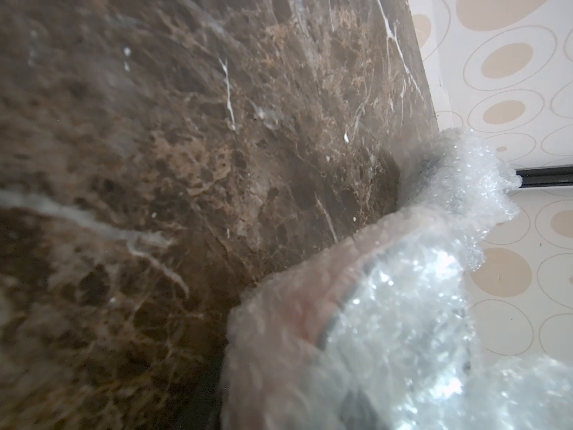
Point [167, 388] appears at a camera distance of 7.8cm.
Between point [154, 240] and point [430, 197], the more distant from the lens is point [430, 197].
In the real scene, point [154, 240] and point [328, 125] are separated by 12.3cm, point to point.
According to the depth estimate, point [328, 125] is 15.7cm from the camera.
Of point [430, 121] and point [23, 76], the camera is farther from point [430, 121].
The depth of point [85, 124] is 6.1cm.
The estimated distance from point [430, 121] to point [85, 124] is 47.8cm.
